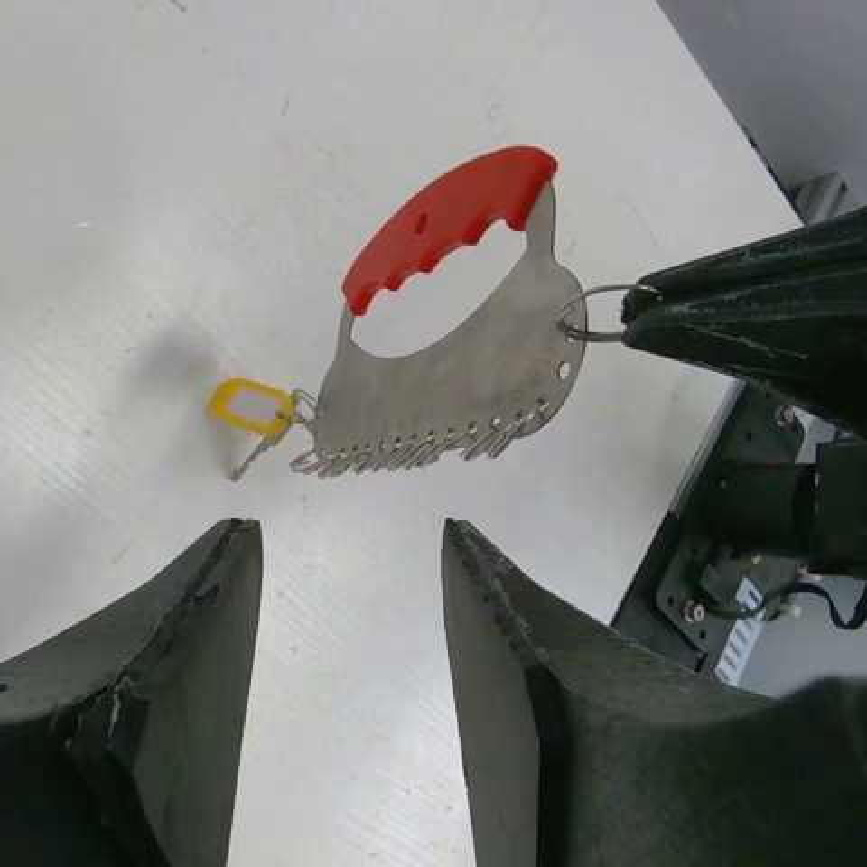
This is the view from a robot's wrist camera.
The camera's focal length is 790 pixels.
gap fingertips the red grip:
116 mm
